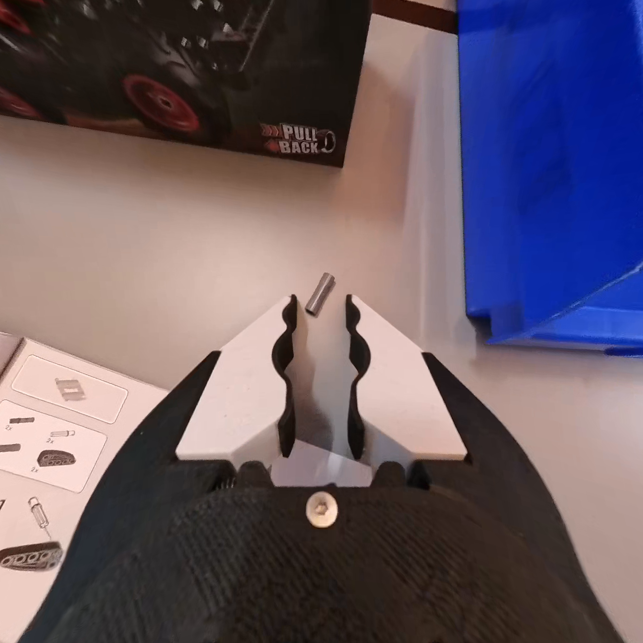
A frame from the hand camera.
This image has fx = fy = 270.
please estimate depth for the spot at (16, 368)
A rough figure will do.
roughly 14cm
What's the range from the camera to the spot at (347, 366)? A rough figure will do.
roughly 15cm
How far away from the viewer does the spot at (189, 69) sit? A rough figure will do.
roughly 12cm
